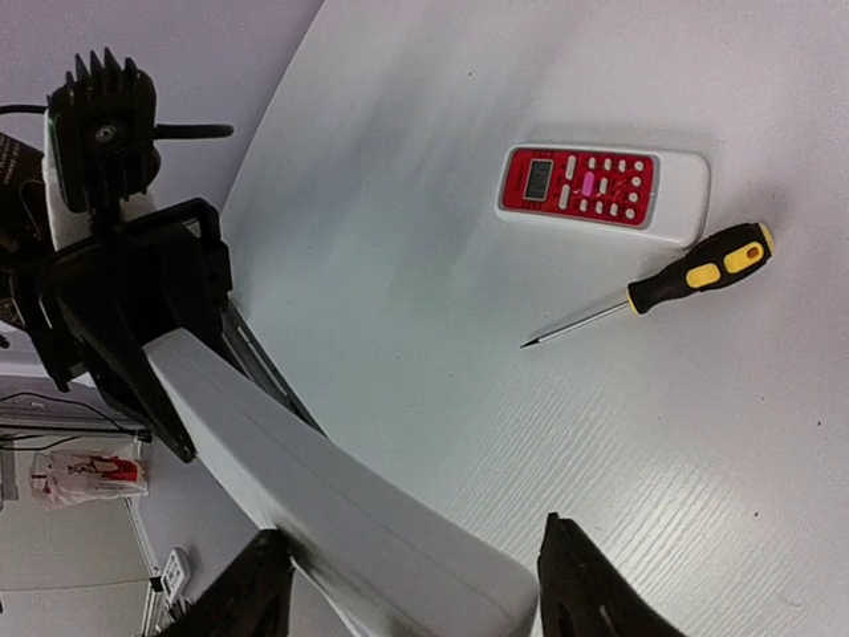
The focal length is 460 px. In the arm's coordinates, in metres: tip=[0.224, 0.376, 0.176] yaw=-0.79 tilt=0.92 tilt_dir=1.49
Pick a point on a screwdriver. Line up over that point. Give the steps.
Screwdriver: at (738, 251)
Spot straight below the gripper: (412, 551)
Gap right in the image ≈ 0.073 m
Gap up in the image ≈ 0.097 m
Image right, in the arm's axes = (cos(yaw), sin(yaw)) = (cos(-0.79), sin(-0.79)) = (0.704, -0.710)
Image up, in the arm's axes = (-sin(yaw), cos(yaw)) = (0.710, 0.704)
Move = gap right · image right + gap up · image up = 0.073 · (0.704, -0.710) + 0.097 · (0.710, 0.704) = (0.120, 0.016) m
New position = tip + move = (0.224, 0.376) + (0.120, 0.016) = (0.344, 0.392) m
Length of the move = √(0.120² + 0.016²) = 0.121 m
Lined up already (within 0.02 m)? 0.121 ≥ 0.02, so no
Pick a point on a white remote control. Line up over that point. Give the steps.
White remote control: at (593, 189)
Spot straight below the gripper: (412, 551)
Gap right in the image ≈ 0.000 m
Gap up in the image ≈ 0.151 m
Image right, in the arm's axes = (cos(yaw), sin(yaw)) = (cos(-0.79), sin(-0.79)) = (0.704, -0.710)
Image up, in the arm's axes = (-sin(yaw), cos(yaw)) = (0.710, 0.704)
Move = gap right · image right + gap up · image up = 0.000 · (0.704, -0.710) + 0.151 · (0.710, 0.704) = (0.107, 0.106) m
New position = tip + move = (0.224, 0.376) + (0.107, 0.106) = (0.331, 0.482) m
Length of the move = √(0.107² + 0.106²) = 0.151 m
Lined up already (within 0.02 m)? 0.151 ≥ 0.02, so no
